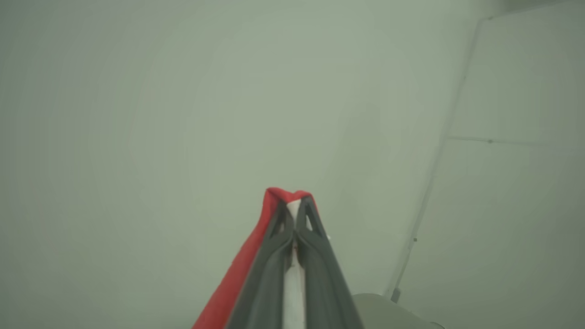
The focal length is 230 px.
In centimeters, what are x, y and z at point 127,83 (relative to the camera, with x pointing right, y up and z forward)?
(-27.5, 16.4, 37.4)

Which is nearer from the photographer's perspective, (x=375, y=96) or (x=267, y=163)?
(x=267, y=163)

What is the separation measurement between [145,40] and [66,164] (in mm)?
244

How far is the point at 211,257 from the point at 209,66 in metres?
0.41

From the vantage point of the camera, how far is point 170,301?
52.0 cm

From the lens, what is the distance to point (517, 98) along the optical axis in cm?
73.7

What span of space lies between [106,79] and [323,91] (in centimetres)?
41.2

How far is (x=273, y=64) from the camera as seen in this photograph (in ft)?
1.51

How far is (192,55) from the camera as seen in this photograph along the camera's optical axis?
0.40 metres

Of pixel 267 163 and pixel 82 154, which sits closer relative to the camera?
pixel 82 154

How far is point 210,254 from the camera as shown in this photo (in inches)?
20.77

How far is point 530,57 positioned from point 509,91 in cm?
12.4

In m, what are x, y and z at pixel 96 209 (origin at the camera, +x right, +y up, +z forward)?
(-0.354, -0.050, 0.403)

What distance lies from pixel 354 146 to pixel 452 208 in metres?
0.56

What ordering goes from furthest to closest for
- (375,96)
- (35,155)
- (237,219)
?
(375,96)
(237,219)
(35,155)

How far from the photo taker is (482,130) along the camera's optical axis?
0.79m

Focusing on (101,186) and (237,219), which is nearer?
(101,186)

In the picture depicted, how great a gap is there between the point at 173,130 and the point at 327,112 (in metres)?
0.34

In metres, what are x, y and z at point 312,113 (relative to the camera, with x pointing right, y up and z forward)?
(0.048, 0.159, 0.526)

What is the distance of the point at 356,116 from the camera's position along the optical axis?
60.0cm

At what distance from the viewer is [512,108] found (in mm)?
741

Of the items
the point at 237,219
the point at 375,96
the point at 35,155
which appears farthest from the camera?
the point at 375,96

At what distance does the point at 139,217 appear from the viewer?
1.465 feet
